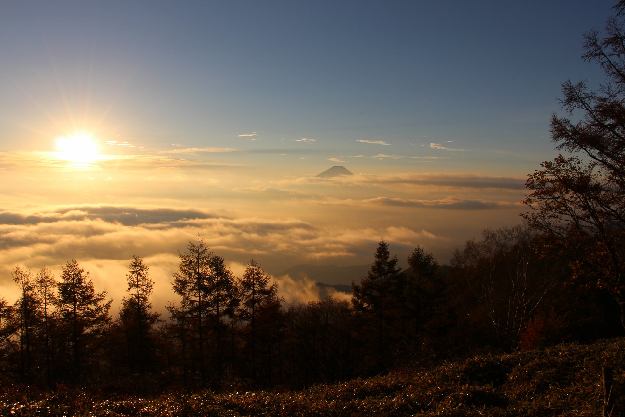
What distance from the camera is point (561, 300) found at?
25.1m

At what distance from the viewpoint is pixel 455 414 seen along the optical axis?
259 inches

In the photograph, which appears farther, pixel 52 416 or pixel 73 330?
pixel 73 330

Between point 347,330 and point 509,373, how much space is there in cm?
1950

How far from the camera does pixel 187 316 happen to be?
22250 millimetres

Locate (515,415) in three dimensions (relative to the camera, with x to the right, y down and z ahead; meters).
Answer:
(4.02, 4.09, 6.44)

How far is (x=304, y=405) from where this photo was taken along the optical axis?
764cm

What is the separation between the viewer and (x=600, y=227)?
31.3 ft

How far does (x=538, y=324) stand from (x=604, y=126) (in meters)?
14.2

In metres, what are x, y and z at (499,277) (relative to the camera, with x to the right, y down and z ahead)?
(25.85, 9.49, 45.12)

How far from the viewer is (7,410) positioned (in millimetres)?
7234

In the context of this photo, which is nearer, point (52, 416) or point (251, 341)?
point (52, 416)

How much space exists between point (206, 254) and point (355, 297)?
12.3m

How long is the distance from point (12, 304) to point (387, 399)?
3021 cm

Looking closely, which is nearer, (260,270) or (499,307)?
(260,270)

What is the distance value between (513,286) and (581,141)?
7.73m

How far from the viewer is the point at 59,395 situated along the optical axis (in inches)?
343

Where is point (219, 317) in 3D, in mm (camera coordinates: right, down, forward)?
(-6471, 7604, 22688)

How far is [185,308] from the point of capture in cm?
2231

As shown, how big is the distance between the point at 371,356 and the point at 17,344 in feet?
85.3

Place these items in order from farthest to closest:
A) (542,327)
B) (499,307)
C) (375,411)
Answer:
(499,307) → (542,327) → (375,411)

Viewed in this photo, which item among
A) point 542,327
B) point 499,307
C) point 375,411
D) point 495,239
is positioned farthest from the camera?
point 495,239

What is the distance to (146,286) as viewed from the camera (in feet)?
81.7
